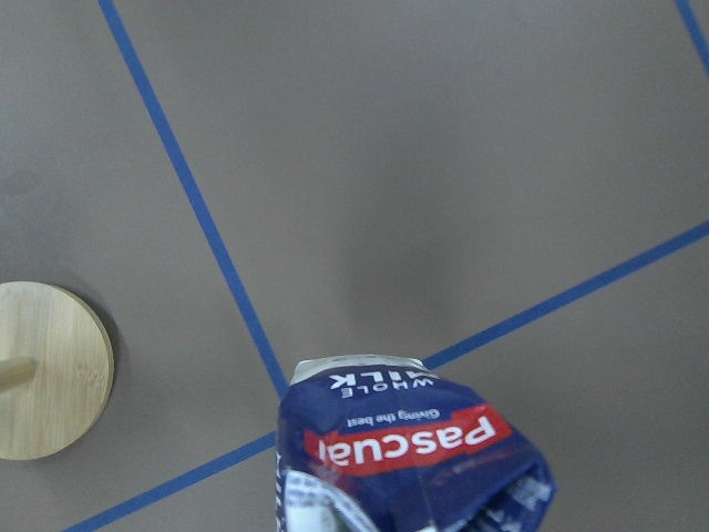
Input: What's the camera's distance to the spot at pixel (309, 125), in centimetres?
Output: Around 39.4 centimetres.
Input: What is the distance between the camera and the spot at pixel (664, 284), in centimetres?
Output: It's 40.3 centimetres away.
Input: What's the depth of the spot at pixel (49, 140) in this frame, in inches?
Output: That's 15.3 inches.
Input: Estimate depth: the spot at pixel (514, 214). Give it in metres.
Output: Depth: 0.399 metres.
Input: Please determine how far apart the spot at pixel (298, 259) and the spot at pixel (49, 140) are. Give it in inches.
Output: Straight line: 8.2 inches.
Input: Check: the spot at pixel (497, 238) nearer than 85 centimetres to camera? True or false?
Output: True
